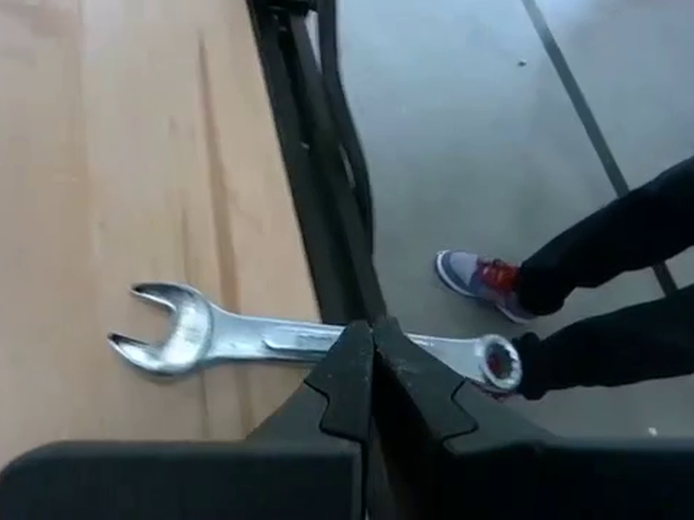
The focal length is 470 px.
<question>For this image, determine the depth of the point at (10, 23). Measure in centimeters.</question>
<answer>12.4</answer>
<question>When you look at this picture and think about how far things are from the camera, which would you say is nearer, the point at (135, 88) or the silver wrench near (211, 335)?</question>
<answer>silver wrench near (211, 335)</answer>
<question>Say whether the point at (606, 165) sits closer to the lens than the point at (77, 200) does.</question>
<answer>Nope.</answer>
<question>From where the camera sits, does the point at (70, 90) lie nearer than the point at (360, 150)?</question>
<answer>Yep.</answer>
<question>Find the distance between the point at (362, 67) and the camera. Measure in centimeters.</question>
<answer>124.1</answer>
